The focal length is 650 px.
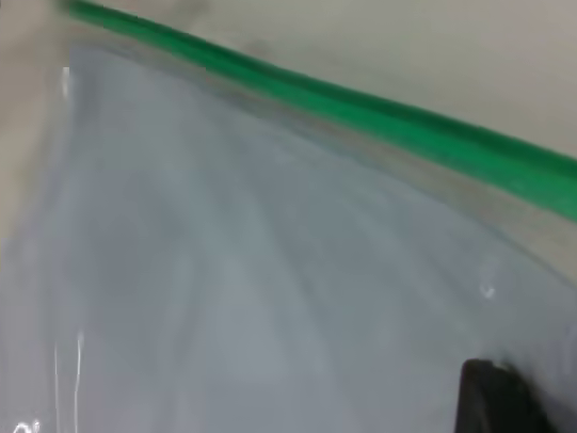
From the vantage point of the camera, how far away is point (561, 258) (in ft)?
0.749

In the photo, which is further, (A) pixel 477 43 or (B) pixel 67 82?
(B) pixel 67 82

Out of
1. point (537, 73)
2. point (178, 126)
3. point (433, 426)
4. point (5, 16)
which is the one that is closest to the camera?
point (433, 426)

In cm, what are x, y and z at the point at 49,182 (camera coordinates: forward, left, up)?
(36.8, 13.6, 1.9)

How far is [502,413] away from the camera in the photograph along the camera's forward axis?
10.2 centimetres

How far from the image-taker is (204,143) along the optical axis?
0.338m

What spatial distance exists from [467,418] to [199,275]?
6.57 inches

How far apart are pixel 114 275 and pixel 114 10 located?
20.1cm

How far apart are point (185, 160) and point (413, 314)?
6.26 inches

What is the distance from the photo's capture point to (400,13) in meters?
0.333

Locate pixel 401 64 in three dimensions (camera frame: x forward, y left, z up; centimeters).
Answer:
(31.9, -5.5, 7.4)

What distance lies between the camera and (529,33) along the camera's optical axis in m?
0.301

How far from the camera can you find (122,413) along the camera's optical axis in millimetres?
254

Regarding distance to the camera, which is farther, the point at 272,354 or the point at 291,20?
the point at 291,20

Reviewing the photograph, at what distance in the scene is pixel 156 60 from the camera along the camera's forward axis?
38.0cm

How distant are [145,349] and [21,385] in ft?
0.259

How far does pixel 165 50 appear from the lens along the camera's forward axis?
380mm

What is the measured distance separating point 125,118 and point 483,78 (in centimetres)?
19.3

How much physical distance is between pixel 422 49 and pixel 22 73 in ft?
0.849

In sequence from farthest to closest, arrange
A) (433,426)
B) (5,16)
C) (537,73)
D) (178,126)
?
1. (5,16)
2. (178,126)
3. (537,73)
4. (433,426)

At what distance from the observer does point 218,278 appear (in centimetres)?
26.3

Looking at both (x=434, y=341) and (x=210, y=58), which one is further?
(x=210, y=58)

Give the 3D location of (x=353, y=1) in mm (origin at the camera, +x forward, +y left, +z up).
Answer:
(347, -34, 113)
